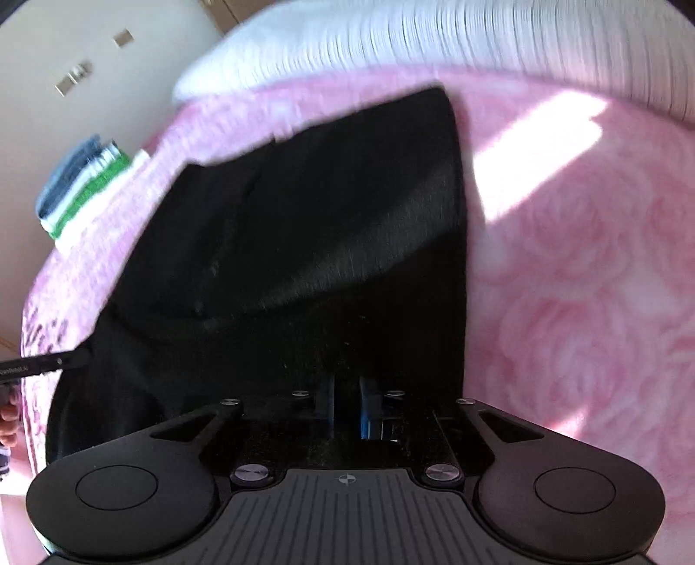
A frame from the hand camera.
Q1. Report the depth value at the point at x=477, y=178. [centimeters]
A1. It's roughly 23.6 centimeters from the lens.

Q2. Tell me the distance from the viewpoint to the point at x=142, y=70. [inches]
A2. About 42.9 inches.

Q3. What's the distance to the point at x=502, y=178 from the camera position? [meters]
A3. The point at x=502, y=178 sits about 0.226 meters away.

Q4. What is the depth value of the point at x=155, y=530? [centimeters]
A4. 3.5 centimeters.

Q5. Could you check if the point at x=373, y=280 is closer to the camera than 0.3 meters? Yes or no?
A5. yes

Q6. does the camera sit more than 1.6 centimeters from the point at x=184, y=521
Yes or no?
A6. yes

